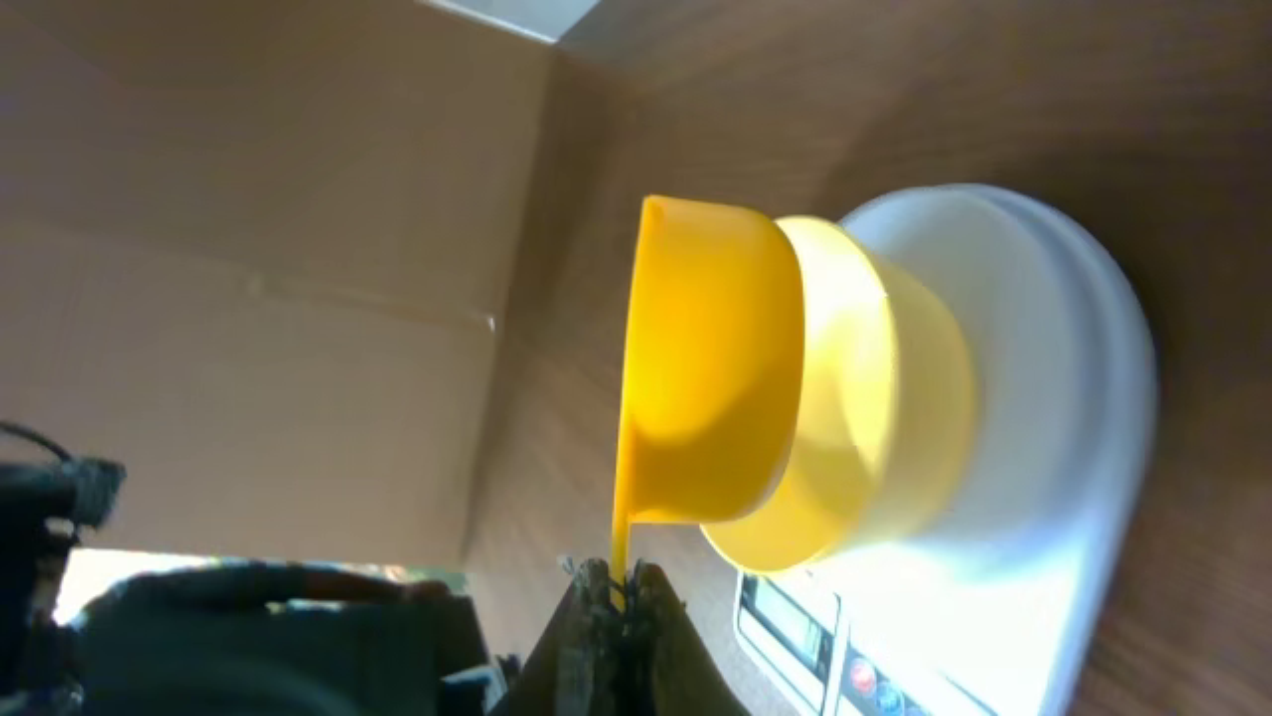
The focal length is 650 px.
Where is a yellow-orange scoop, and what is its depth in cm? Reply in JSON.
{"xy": [712, 364], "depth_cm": 10.1}
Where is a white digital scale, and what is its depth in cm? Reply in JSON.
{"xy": [935, 625], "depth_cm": 21.4}
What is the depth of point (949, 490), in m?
0.190
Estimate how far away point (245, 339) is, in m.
0.867
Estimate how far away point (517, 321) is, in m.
0.879
